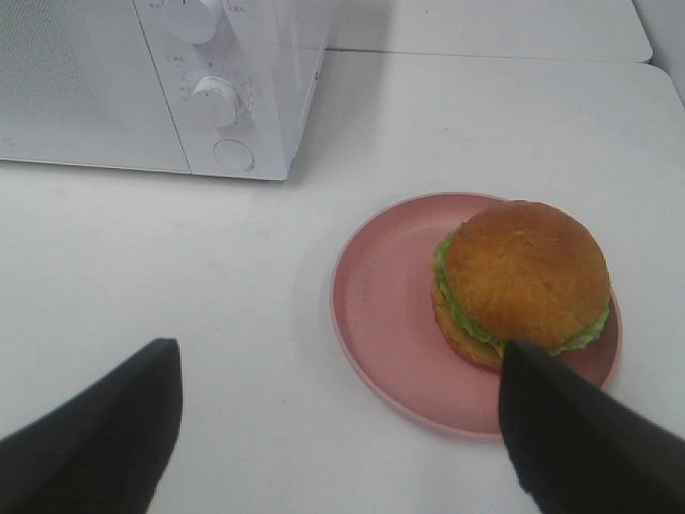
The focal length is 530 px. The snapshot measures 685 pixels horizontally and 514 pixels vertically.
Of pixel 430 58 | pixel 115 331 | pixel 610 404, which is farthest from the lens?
pixel 430 58

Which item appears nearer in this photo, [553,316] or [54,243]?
[553,316]

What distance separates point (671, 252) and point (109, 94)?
48.9 cm

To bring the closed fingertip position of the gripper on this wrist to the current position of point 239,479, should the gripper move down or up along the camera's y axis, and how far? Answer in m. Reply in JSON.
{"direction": "down", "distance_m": 0.127}

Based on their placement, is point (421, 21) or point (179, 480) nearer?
point (179, 480)

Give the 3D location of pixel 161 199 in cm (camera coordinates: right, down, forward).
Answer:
(-17.3, -3.5, 51.0)

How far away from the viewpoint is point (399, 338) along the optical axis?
40.5 cm

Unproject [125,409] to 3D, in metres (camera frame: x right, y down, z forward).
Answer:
(-0.036, 0.029, 0.089)

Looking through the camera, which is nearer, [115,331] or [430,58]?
[115,331]

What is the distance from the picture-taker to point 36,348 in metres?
0.413

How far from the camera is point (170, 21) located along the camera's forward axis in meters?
0.369

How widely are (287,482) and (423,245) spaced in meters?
0.215

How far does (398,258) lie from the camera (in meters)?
0.451

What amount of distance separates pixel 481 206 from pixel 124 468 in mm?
409

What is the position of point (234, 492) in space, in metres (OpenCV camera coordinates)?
(-0.069, 0.164, 0.345)

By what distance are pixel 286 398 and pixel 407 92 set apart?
374mm

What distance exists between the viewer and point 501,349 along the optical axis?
1.141 ft

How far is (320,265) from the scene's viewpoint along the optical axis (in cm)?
45.6

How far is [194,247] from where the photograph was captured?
0.472 metres

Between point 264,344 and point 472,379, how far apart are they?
15.6 cm

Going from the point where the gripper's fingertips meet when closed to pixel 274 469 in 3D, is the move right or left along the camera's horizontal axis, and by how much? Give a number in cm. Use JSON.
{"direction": "left", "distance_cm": 4.5}

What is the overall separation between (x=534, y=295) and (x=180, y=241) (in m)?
0.304

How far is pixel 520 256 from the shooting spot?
329mm

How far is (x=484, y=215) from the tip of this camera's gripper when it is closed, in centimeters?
26.8

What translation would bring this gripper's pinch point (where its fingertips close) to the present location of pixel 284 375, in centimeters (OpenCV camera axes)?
(-4.3, 7.1, 27.3)

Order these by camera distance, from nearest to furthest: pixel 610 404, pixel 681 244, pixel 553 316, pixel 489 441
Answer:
pixel 610 404, pixel 553 316, pixel 489 441, pixel 681 244

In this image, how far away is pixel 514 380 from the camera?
113 mm
